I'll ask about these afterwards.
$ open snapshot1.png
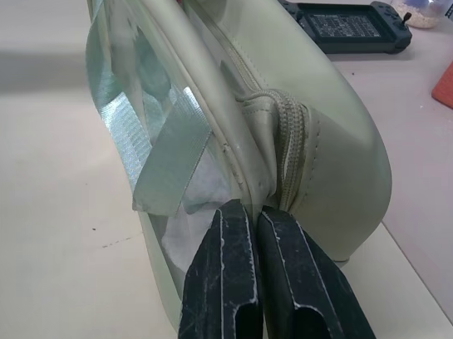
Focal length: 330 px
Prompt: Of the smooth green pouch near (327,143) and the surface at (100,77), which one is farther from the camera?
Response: The surface at (100,77).

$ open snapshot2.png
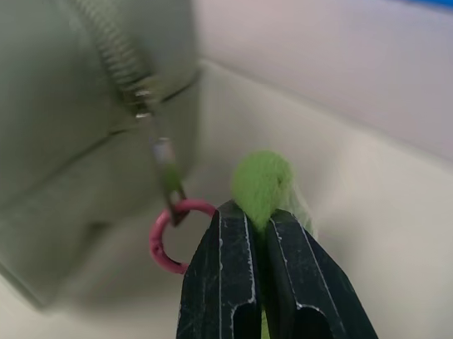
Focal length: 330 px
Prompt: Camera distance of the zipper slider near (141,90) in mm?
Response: 96 mm.

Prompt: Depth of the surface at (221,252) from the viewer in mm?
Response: 67 mm.

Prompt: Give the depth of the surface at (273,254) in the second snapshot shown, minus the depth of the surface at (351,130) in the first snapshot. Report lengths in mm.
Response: -38 mm.

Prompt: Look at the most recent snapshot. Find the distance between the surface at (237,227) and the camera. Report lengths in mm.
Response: 74 mm.

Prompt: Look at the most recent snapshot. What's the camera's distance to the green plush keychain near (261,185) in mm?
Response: 82 mm.

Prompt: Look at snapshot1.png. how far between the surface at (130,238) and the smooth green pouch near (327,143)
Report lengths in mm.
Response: 178 mm.

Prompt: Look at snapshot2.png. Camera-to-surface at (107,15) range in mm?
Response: 87 mm.

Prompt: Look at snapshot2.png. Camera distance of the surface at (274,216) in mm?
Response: 80 mm.

